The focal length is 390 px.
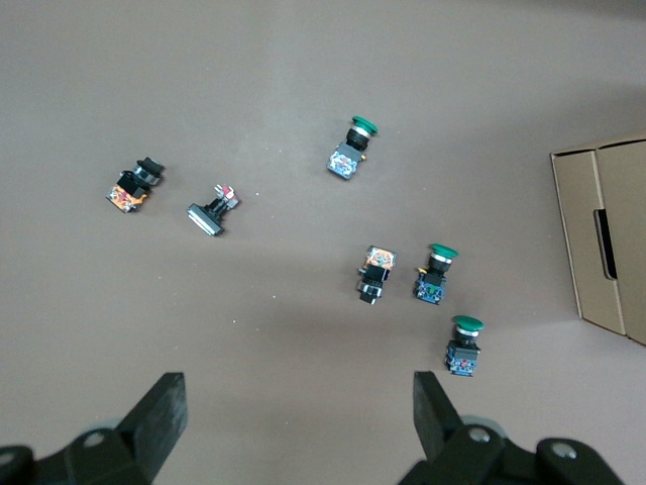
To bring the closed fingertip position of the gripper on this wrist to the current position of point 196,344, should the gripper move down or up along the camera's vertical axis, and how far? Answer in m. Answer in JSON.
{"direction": "down", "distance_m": 0.084}

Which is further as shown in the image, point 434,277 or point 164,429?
point 434,277

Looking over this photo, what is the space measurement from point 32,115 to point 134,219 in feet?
0.633

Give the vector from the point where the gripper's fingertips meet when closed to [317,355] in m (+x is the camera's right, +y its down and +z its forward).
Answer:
(-0.001, 0.100, 0.399)

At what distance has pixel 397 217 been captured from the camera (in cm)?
54.2

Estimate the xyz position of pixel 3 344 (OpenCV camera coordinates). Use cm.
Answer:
(-46.5, 14.4, 55.9)

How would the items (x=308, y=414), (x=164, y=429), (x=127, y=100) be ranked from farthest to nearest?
(x=308, y=414) → (x=127, y=100) → (x=164, y=429)

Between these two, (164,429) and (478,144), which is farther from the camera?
(478,144)

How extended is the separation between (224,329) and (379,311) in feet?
0.728

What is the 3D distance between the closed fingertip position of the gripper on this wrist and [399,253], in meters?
0.403

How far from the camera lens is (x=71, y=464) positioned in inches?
3.82

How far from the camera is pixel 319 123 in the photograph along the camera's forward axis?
52.8cm

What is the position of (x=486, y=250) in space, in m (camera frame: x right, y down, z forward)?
(0.226, 0.008, 0.547)

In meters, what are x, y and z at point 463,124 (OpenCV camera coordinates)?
(0.188, -0.162, 0.529)

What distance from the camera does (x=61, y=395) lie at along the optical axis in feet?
1.863

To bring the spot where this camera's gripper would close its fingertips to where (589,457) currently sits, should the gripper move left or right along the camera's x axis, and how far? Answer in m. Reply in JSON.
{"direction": "right", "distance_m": 0.075}

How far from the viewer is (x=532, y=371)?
567mm

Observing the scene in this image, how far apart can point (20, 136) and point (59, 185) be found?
0.264 ft

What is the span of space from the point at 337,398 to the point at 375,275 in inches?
7.65

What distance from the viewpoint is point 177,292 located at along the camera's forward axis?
55.2cm

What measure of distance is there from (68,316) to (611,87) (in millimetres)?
821

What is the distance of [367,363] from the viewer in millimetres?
564

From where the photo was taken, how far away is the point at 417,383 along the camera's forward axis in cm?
14.4

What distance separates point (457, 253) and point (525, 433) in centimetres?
30.0

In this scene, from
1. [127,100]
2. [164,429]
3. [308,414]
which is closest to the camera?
[164,429]

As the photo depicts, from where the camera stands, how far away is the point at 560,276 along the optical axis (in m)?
0.552

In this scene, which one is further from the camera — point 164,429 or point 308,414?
point 308,414
